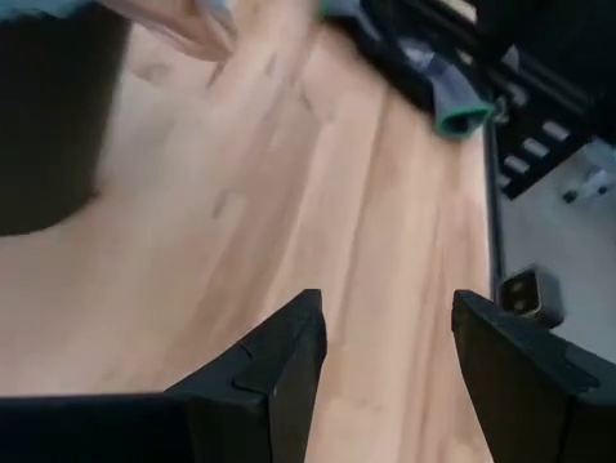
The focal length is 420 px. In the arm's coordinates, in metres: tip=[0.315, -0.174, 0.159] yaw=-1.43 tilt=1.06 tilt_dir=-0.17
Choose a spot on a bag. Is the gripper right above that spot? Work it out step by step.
Bag: at (192, 23)
Where the gripper would land: (228, 428)
Offset right in the picture ≈ -0.070 m
Offset up in the picture ≈ 0.084 m
Picture right, in the arm's axes = (cos(yaw), sin(yaw)) = (cos(-1.43), sin(-1.43)) = (0.140, -0.990)
Picture up, in the arm's axes = (-sin(yaw), cos(yaw)) = (0.990, 0.140)
Move = offset right × picture right + offset up × picture up = -0.070 × (0.140, -0.990) + 0.084 × (0.990, 0.140) = (0.073, 0.081) m
Target = tip + move = (0.315, -0.174) + (0.073, 0.081) = (0.388, -0.093) m
Distance to move = √(0.073² + 0.081²) = 0.109 m
Lined up (within 0.02 m)? 0.109 ≥ 0.02, so no
